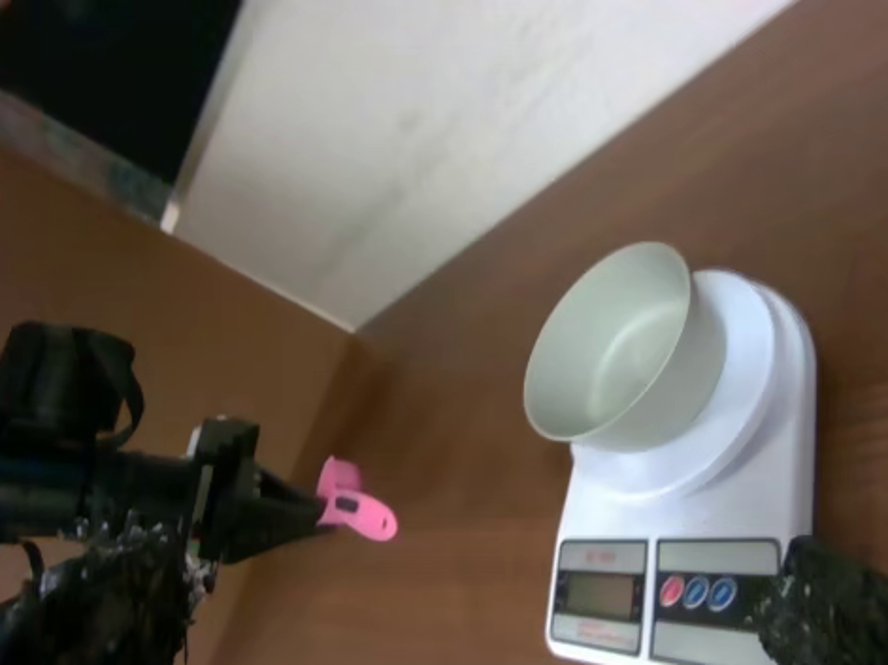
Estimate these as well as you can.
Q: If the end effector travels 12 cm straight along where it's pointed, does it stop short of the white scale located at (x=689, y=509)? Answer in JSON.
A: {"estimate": true}
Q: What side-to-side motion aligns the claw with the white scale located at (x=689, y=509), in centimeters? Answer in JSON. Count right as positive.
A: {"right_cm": 9.8}
